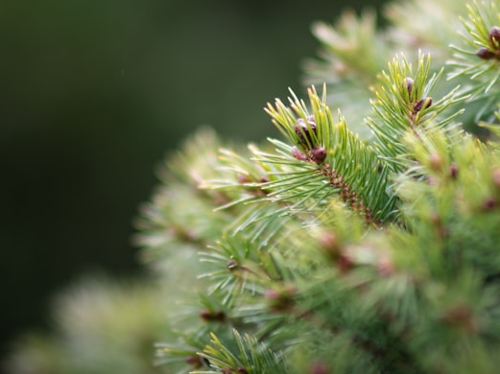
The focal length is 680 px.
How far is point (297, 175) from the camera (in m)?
0.146
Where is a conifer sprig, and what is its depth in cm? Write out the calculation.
Location: (326, 161)
Opposite edges: (266, 107), (391, 218)
Apparent span = sqrt((391 - 266)^2 + (218 - 107)^2) = 167 px
True span: about 3.6 cm
Depth = focal length * true span / apparent span = 680 * 3.6 / 167 = 14.7 cm
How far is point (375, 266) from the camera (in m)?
0.123
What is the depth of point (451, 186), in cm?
12.8
